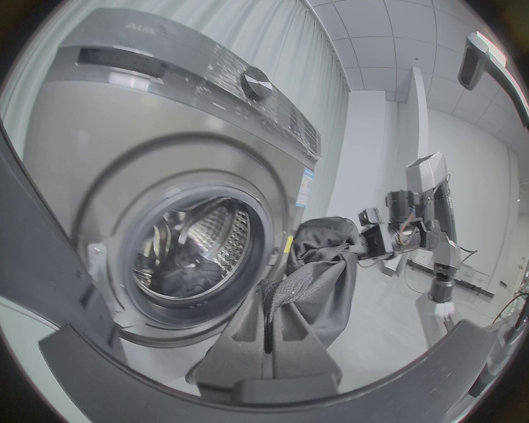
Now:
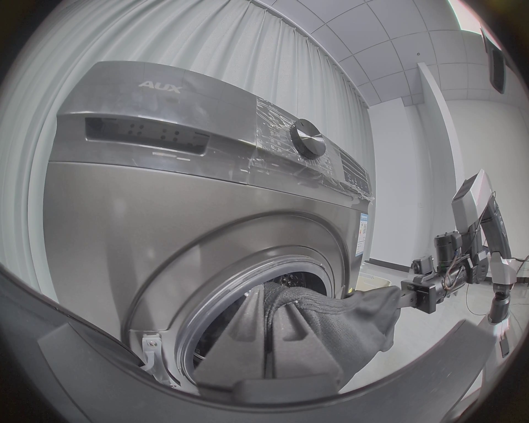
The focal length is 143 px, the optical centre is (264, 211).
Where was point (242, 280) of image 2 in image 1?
[180, 190]
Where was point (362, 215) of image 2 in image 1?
[306, 170]
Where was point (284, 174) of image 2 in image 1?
[227, 106]
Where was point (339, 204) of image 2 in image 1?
[281, 149]
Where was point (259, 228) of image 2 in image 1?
[200, 148]
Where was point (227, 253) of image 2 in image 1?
[169, 164]
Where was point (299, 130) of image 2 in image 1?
[247, 75]
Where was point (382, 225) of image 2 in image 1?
[337, 201]
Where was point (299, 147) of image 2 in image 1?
[245, 88]
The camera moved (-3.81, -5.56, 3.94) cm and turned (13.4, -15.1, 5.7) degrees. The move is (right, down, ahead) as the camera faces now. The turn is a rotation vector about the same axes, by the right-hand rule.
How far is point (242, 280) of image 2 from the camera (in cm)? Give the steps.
Same point in image 1: (180, 190)
Lens distortion: too large to triangulate
Depth: about 15.8 cm
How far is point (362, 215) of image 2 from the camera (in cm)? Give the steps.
Same point in image 1: (306, 170)
Lens distortion: too large to triangulate
Depth: about 32.0 cm
